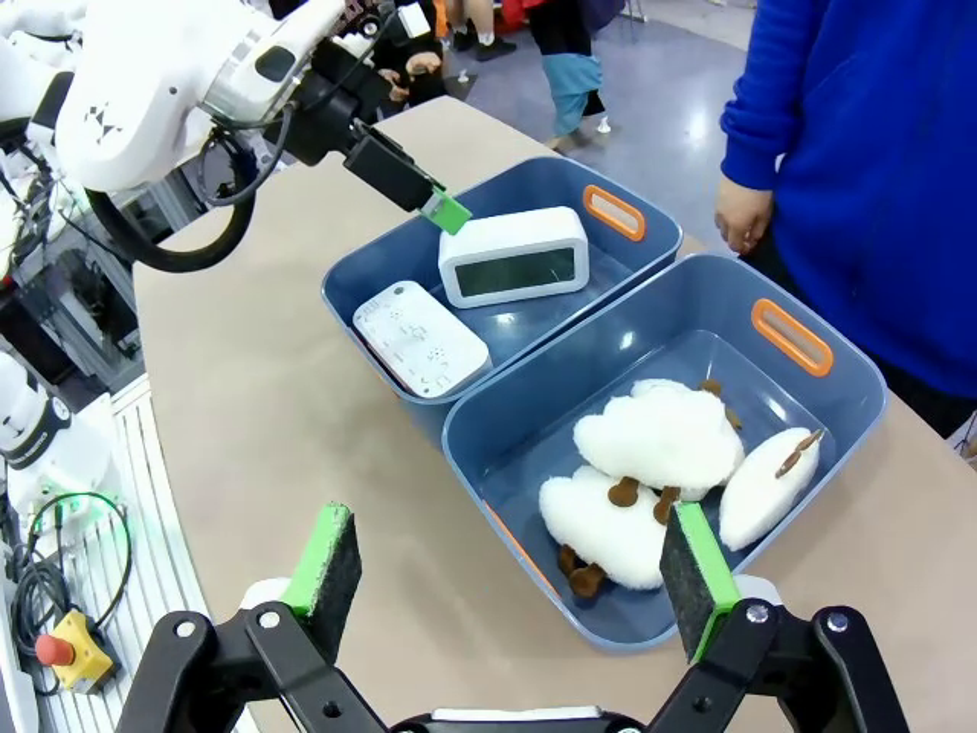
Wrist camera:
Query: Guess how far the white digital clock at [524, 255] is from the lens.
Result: It's 47.8cm away.
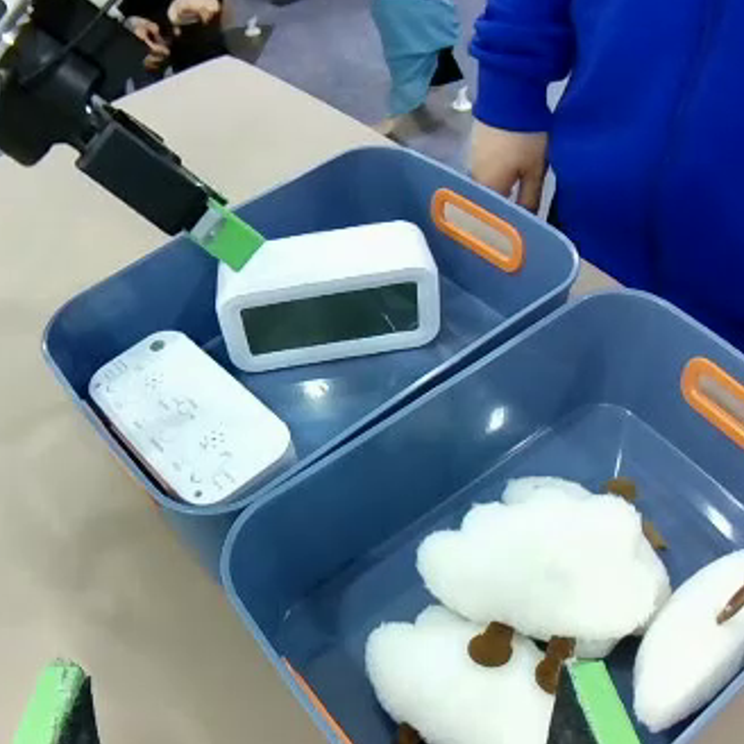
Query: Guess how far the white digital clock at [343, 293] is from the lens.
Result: It's 47.9cm away.
